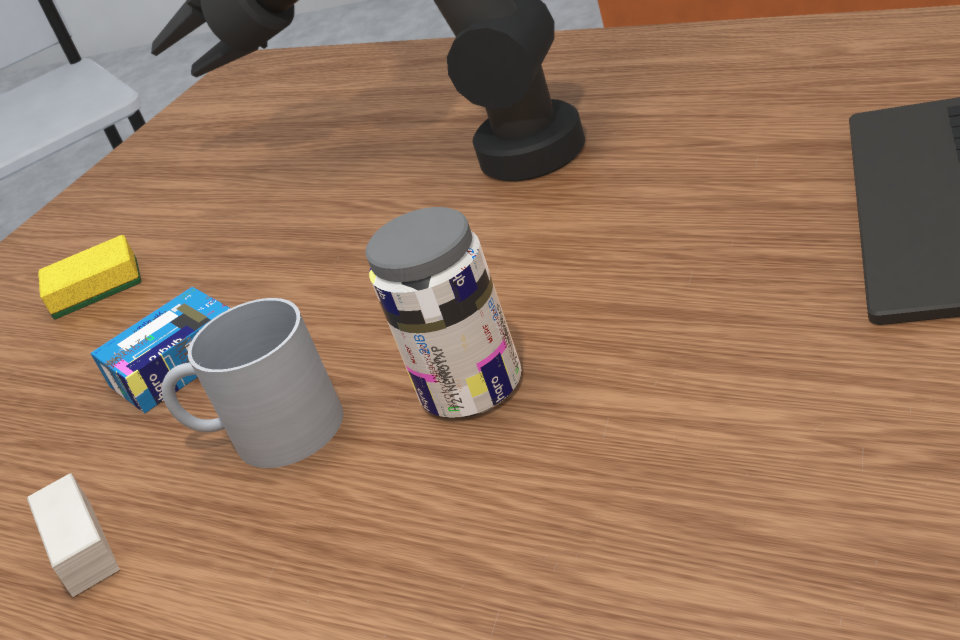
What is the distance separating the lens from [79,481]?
1.001m

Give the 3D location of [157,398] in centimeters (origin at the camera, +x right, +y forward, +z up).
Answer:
(-27.7, 105.8, -6.7)

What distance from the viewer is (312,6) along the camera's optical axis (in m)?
4.023

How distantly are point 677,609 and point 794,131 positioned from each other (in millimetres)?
559

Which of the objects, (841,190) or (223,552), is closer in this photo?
(223,552)

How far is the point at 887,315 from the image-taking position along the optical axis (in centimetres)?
87.1

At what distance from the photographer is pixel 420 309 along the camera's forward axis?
86.4 cm

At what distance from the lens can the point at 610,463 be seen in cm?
84.2

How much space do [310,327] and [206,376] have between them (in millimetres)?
200

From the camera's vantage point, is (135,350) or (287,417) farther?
(135,350)

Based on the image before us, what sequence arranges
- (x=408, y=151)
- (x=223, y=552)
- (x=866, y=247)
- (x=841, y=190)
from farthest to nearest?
(x=408, y=151) → (x=841, y=190) → (x=866, y=247) → (x=223, y=552)

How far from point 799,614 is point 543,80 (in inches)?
25.11

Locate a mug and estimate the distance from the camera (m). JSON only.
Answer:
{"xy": [264, 392], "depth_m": 0.903}

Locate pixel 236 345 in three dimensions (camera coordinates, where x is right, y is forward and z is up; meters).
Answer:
(-0.192, 0.974, -0.020)

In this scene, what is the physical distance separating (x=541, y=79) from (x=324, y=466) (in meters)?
0.459

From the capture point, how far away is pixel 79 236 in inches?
54.59

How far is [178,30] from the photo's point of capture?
1.230 meters

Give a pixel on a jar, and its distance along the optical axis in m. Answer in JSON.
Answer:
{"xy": [443, 312], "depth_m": 0.866}

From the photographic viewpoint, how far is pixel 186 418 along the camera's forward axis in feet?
3.152
